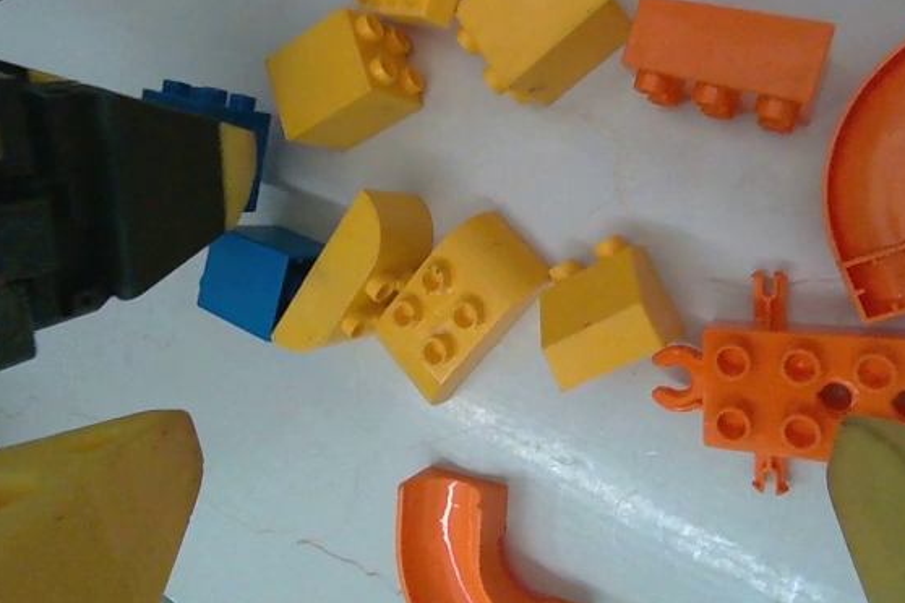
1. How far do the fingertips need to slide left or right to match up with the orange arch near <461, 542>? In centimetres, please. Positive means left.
+1.6
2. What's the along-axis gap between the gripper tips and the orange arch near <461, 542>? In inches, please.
2.6
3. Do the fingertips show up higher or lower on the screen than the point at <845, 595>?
higher
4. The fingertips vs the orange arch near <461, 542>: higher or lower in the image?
higher
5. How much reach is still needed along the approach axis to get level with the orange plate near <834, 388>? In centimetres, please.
5.5
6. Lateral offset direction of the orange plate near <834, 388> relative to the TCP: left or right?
right
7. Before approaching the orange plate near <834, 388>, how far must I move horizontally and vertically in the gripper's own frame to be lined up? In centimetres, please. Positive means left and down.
-8.1, +3.8
